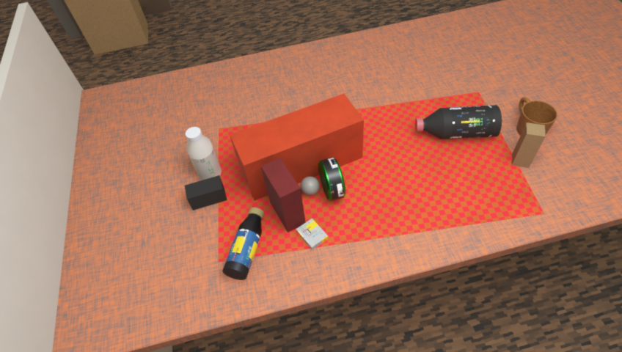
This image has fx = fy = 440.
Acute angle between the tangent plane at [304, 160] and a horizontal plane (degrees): 90
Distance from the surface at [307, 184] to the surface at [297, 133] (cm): 10.5
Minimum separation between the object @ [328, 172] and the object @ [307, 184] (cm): 0.6
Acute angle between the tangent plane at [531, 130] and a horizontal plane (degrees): 1
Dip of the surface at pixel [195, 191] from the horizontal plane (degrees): 1
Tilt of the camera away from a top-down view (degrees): 37
